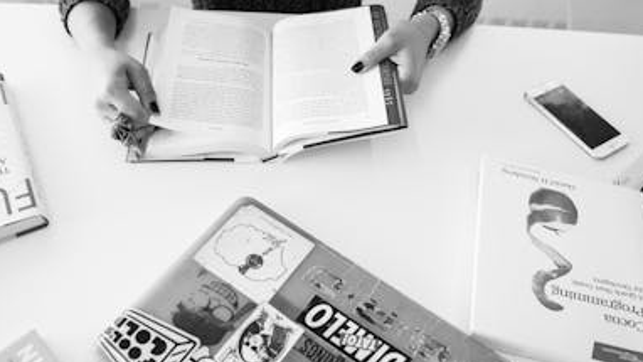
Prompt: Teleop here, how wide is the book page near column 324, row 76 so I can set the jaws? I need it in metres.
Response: 0.144

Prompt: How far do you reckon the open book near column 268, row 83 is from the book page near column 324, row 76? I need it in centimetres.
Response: 6.7

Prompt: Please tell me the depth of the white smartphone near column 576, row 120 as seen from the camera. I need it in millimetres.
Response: 794

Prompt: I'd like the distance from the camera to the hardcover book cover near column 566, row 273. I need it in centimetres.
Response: 66.1

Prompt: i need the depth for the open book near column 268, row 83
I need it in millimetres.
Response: 801

